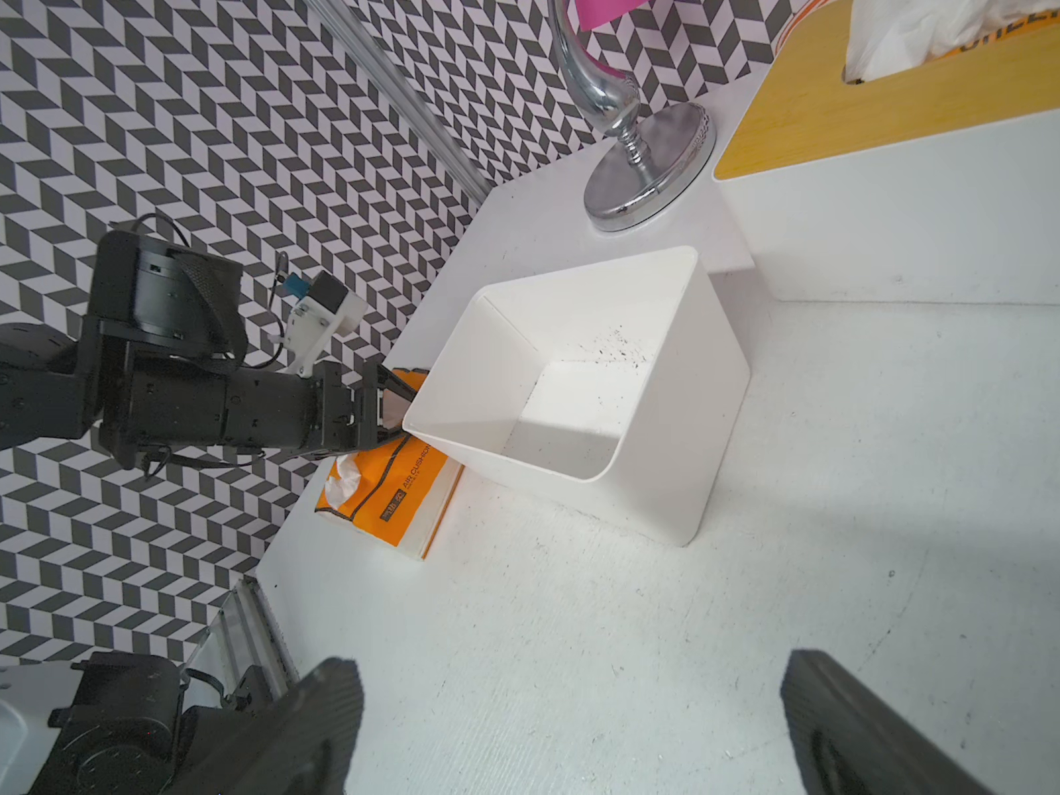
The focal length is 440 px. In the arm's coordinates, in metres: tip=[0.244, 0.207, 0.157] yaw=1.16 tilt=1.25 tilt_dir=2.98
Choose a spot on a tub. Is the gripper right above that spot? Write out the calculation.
Tub: at (667, 482)
Going straight down, the gripper lands at: (753, 744)
Error right in the image ≈ 0.000 m
Error up in the image ≈ 0.097 m
Image right, in the arm's axes = (cos(yaw), sin(yaw)) = (cos(1.16), sin(1.16)) = (0.399, 0.917)
Image up, in the arm's axes = (-sin(yaw), cos(yaw)) = (-0.917, 0.399)
Move = error right · image right + error up · image up = 0.000 · (0.399, 0.917) + 0.097 · (-0.917, 0.399) = (-0.089, 0.039) m
Goal = tip + move = (0.244, 0.207) + (-0.089, 0.039) = (0.155, 0.246) m
Distance to move = √((-0.089)² + 0.039²) = 0.097 m
Lined up (within 0.02 m)? 0.097 ≥ 0.02, so no
